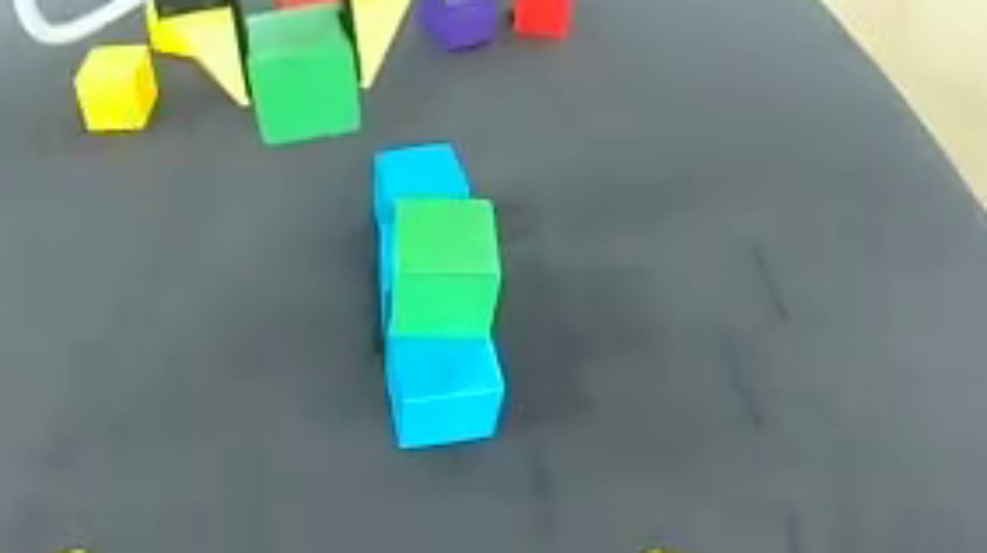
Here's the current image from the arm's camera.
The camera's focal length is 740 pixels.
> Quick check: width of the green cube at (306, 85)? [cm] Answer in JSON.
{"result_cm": 3.0}
